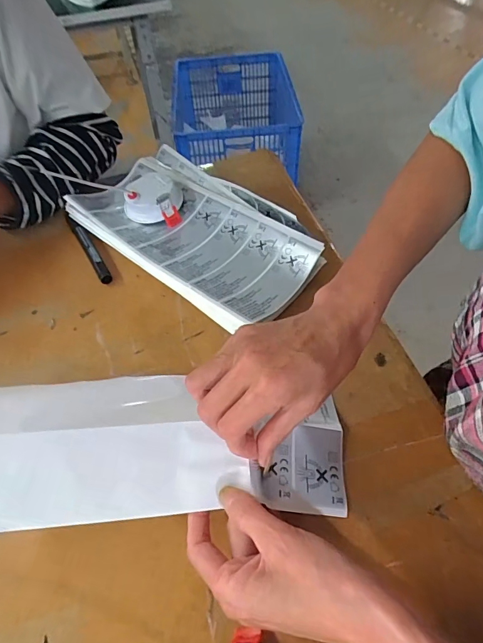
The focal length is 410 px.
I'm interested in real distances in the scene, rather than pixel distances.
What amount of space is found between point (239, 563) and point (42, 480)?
0.147 m

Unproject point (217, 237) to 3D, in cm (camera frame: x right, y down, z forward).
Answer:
(-2.8, -9.8, 47.5)

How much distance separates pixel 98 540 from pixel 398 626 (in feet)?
0.683

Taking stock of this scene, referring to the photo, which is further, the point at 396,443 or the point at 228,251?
the point at 228,251

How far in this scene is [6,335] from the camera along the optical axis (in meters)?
0.431

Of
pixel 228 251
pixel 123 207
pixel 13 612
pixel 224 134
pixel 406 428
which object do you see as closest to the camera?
pixel 13 612

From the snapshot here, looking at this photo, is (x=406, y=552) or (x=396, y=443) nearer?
(x=406, y=552)

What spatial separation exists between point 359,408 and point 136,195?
349mm

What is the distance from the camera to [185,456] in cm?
30.0

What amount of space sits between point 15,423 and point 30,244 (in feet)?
0.915

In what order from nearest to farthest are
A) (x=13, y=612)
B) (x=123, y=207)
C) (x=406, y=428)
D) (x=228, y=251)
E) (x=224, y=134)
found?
(x=13, y=612), (x=406, y=428), (x=228, y=251), (x=123, y=207), (x=224, y=134)

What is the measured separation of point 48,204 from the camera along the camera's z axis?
1.731 feet

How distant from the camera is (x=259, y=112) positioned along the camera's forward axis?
7.351ft

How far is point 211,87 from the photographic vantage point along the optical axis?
2.085m

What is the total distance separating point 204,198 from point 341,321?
0.288 meters

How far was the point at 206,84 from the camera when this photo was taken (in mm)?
2061

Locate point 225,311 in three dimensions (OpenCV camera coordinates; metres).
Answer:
(-0.015, -0.009, 0.392)

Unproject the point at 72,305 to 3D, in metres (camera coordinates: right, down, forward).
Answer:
(-0.186, -0.018, 0.452)

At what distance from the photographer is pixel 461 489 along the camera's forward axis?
305 mm

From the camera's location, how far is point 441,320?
49.66 inches

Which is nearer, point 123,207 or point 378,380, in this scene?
point 378,380

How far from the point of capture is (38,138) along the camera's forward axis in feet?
1.764

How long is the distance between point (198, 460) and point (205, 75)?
217.8 cm
